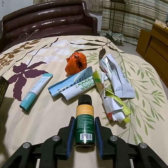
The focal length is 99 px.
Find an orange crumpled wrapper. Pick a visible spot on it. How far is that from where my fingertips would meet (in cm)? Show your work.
Where the fingertips would meet: at (86, 122), depth ≈ 12.9 cm
Orange crumpled wrapper: at (76, 62), depth ≈ 16.9 cm
Ahead = object depth − fingertip depth = 16.9 − 12.9 = 4.0 cm
Right of the fingertips ≈ -1.6 cm
Down from the fingertips ≈ -9.5 cm
Distance = √(ahead² + right² + down²) = √(4.0² + (-1.6)² + (-9.5)²) = 10.4 cm
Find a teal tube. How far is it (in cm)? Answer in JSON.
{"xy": [35, 92], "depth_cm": 15.2}
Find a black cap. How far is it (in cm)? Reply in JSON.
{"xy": [85, 100], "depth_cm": 13.1}
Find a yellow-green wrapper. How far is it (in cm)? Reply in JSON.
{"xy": [110, 97], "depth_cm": 13.6}
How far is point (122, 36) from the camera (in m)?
1.601
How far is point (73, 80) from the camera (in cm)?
16.4
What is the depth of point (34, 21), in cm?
137.9
